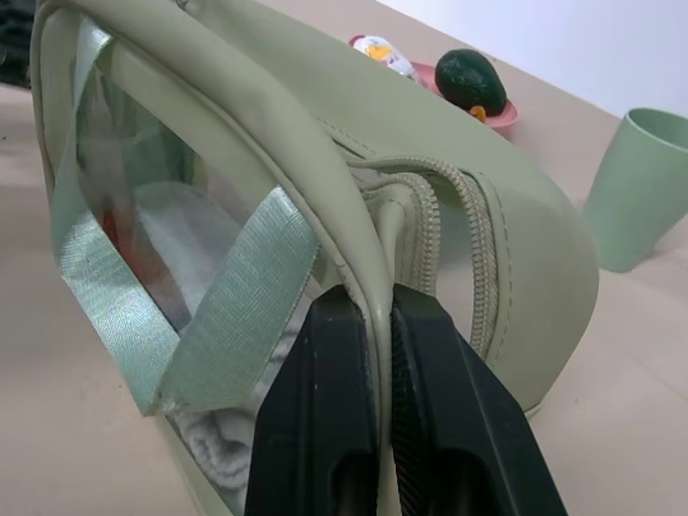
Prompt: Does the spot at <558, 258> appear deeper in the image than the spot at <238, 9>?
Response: no

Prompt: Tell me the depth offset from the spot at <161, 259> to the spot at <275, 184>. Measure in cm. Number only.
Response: -7.1

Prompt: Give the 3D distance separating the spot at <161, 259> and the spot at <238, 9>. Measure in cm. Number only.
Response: 8.9

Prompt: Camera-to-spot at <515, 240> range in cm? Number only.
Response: 11.0

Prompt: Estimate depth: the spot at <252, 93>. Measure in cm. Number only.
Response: 11.3

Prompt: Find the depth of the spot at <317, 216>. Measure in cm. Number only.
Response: 9.5

